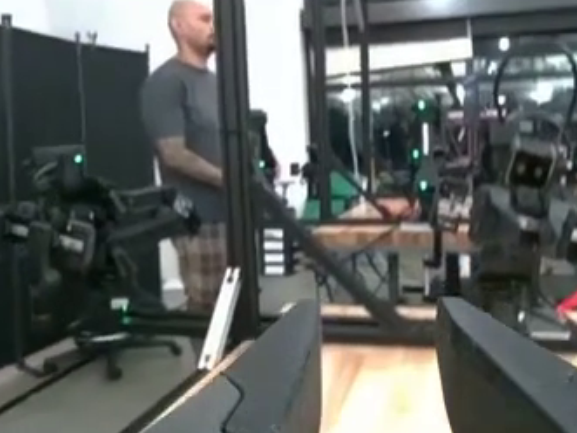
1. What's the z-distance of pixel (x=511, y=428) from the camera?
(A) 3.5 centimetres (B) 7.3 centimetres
(B)
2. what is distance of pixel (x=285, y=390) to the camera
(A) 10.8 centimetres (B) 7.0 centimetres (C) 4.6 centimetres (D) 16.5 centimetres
(B)
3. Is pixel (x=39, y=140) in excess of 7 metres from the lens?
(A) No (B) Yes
(A)
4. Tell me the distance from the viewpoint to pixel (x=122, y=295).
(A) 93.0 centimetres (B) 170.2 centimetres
(A)
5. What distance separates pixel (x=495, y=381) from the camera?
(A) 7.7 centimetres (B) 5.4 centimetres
(A)
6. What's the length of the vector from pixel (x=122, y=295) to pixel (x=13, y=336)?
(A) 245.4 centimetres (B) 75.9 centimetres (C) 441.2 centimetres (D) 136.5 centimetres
(A)
